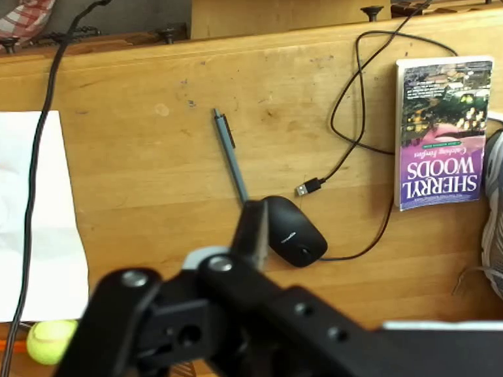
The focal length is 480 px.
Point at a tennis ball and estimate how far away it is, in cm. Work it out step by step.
Position in the image: (50, 340)
Opposite edges: (36, 362), (57, 320)
Size in the image = sqrt((57 - 36)**2 + (362 - 320)**2) = 47 px
True size ~ 5.6 cm
Distance from the camera = focal length * true size / size in the image = 480 * 5.6 / 47 = 57.2 cm
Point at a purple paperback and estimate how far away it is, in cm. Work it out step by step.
Position in the image: (443, 134)
Opposite edges: (441, 203), (445, 58)
Size in the image = sqrt((445 - 441)**2 + (203 - 58)**2) = 145 px
True size ~ 17.0 cm
Distance from the camera = focal length * true size / size in the image = 480 * 17.0 / 145 = 56.3 cm
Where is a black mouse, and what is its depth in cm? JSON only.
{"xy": [294, 231], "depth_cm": 58.3}
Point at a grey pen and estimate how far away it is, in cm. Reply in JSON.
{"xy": [229, 149], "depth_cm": 56.2}
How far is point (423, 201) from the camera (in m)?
0.566
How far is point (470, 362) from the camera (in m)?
0.087
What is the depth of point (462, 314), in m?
0.668
